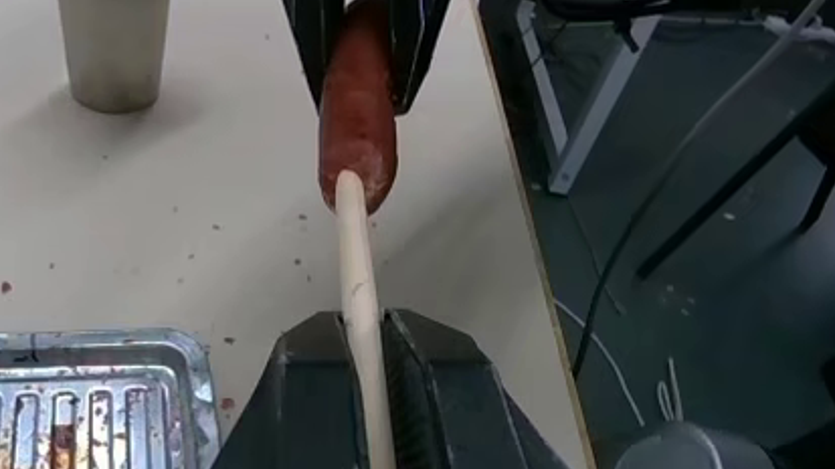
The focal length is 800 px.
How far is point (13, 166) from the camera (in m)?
0.374
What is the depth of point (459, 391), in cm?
7.3
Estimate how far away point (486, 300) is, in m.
0.349
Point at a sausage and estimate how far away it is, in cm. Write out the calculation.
Pixel: (358, 120)
Edges: (322, 103), (391, 103)
Size in the image = 391 - 322 = 69 px
True size ≈ 1.4 cm
Distance from the camera = focal length * true size / size in the image = 800 * 1.4 / 69 = 16.2 cm
